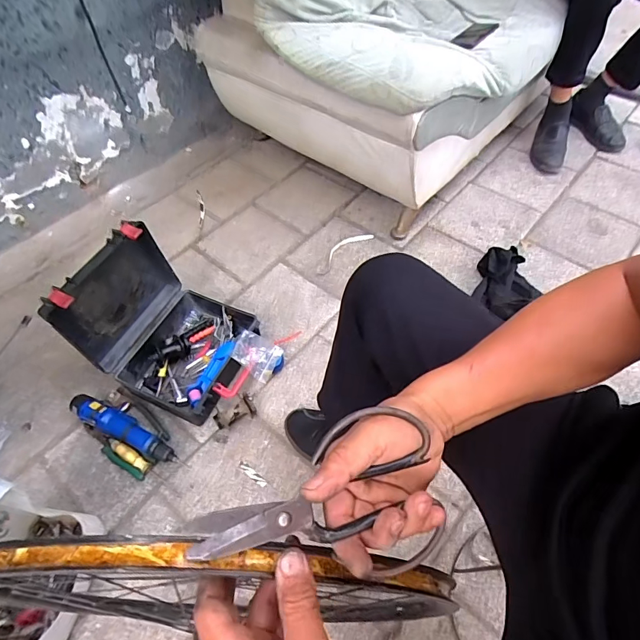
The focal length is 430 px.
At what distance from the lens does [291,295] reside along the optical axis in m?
1.132

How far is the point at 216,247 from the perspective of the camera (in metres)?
1.204

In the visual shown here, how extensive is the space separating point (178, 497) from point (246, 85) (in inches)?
42.14

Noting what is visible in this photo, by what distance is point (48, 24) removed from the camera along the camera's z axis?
98.3 cm

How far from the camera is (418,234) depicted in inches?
48.76

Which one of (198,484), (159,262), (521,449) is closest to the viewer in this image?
(521,449)

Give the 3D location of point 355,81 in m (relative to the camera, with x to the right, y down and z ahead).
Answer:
(0.078, -0.526, 0.939)

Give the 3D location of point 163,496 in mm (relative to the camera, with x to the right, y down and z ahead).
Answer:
(-316, 357, 860)

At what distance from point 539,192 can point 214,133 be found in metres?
1.084

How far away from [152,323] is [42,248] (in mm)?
478

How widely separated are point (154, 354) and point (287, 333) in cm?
31.8

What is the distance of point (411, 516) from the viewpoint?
326 mm

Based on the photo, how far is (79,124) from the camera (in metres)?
1.167

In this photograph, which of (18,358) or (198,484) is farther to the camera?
(18,358)

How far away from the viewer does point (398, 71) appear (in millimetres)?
915

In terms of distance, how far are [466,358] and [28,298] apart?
1.202 metres

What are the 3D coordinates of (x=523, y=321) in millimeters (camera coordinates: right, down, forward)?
(182, 1, 379)

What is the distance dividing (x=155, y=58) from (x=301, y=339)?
897 mm

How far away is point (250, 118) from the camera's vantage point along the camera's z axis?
133.6 centimetres

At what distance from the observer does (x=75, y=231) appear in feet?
4.048

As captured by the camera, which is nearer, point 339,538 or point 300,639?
point 300,639

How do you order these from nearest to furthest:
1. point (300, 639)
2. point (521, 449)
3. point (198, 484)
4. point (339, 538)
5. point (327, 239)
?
point (300, 639) → point (339, 538) → point (521, 449) → point (198, 484) → point (327, 239)
